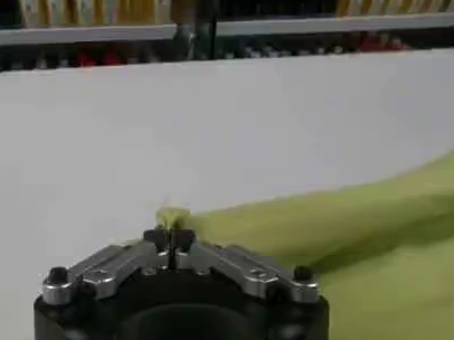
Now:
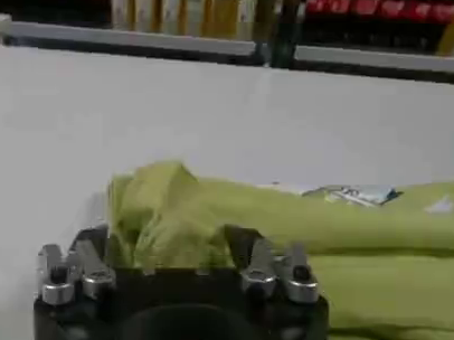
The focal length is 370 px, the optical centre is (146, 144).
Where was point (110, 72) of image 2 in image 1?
[47, 93]
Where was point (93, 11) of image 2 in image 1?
out of view
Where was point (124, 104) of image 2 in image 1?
[78, 135]
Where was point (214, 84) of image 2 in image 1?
[161, 90]
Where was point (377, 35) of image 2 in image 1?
[285, 3]
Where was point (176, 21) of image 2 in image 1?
[92, 12]
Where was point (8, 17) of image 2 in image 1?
out of view
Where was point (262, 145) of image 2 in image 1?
[234, 161]
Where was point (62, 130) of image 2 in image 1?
[19, 187]
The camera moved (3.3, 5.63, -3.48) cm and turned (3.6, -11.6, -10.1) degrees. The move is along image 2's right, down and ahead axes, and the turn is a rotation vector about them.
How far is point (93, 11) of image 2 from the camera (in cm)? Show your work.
Same point in image 1: out of view, so can't triangulate
Estimated depth ≈ 108.8 cm
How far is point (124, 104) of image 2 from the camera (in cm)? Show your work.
Same point in image 1: (78, 135)
Lens distortion: small
Without the rotation = (78, 135) rotated by (-3.6, 11.6, 10.1) degrees = (154, 153)
Disparity in y = 153 − 104 = 49 px
Pixels from centre = 153 − 144 = 9 px
Depth = (focal length × move down − pixels from centre × move ahead) ÷ disparity = (370 × 5.63 − 9 × (-3.48)) ÷ 49 = (2083.1 − (-31.32)) ÷ 49 = 2114.42 ÷ 49 = 43.2 cm
